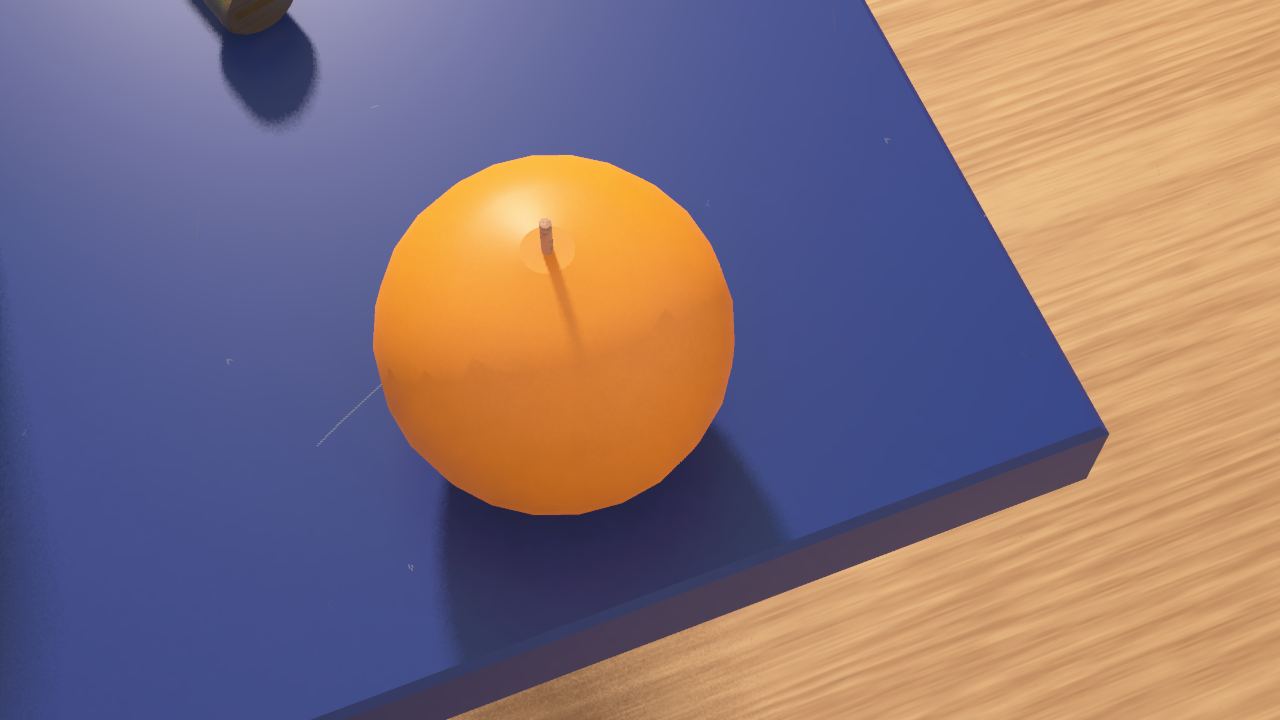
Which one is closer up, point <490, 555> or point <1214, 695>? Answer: point <490, 555>
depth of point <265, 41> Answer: 494mm
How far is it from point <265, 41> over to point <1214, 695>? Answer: 958mm
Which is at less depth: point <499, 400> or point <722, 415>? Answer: point <499, 400>
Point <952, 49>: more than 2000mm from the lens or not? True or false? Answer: false
